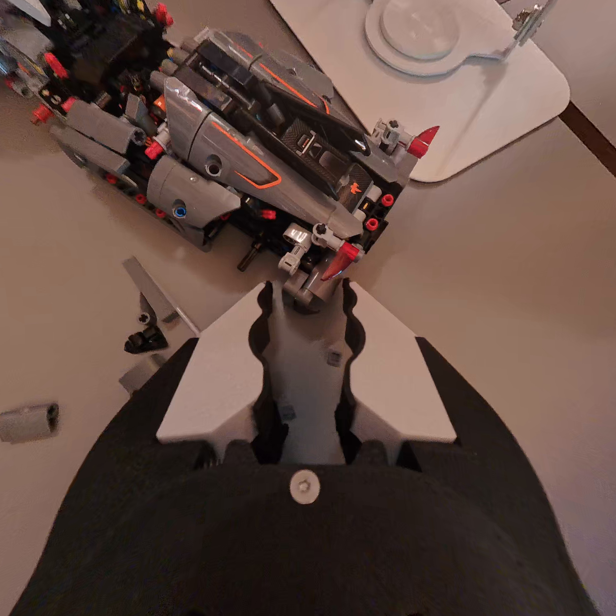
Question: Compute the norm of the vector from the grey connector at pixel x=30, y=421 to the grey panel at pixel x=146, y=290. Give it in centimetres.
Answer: 9 centimetres

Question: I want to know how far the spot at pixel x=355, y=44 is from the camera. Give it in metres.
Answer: 0.20 metres

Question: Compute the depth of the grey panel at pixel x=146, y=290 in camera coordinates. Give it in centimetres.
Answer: 15 centimetres

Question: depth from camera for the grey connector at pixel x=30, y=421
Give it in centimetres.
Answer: 14 centimetres

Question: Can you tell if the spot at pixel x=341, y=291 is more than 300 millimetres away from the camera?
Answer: nope

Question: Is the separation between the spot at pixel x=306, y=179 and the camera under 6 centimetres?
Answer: nope

